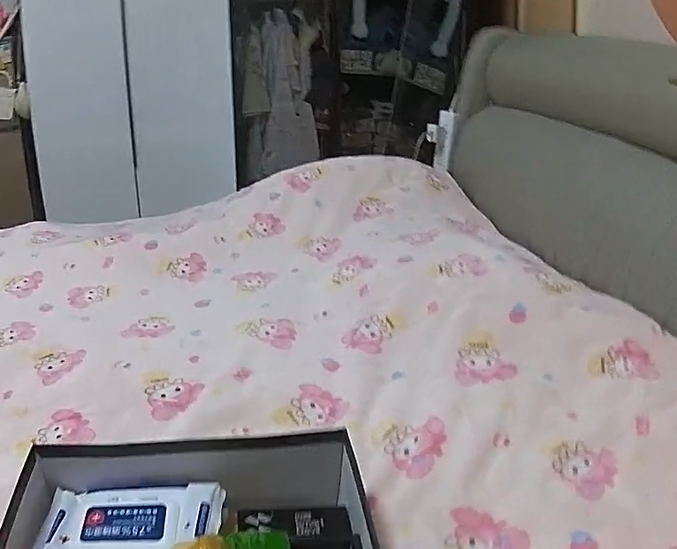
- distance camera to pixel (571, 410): 0.595 meters
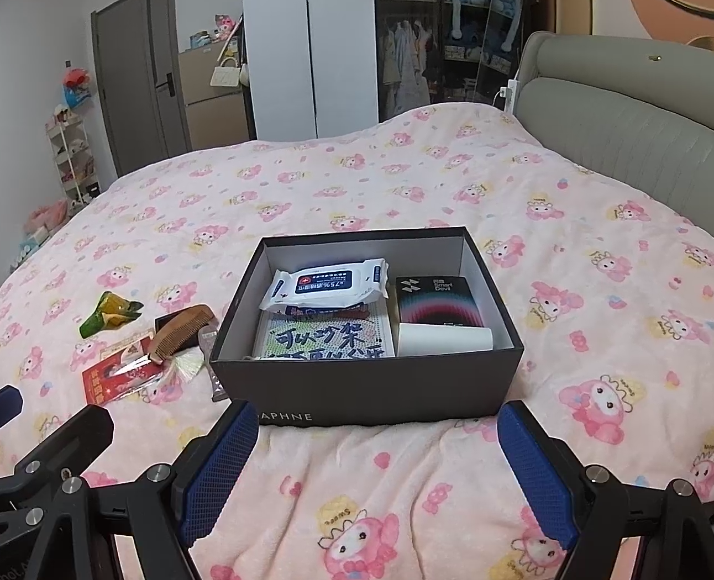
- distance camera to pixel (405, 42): 1.672 meters
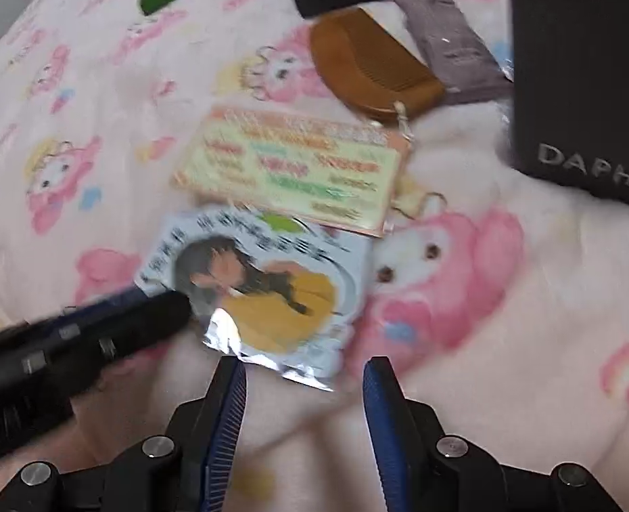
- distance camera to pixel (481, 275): 0.153 meters
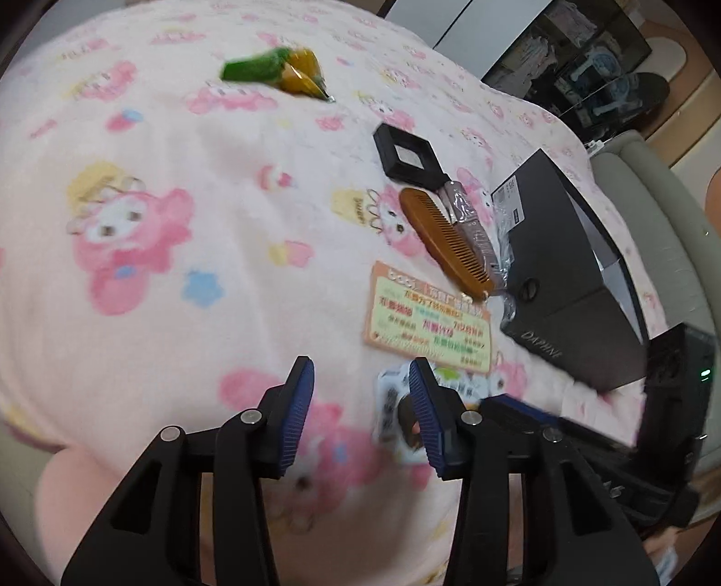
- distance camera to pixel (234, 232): 0.146 meters
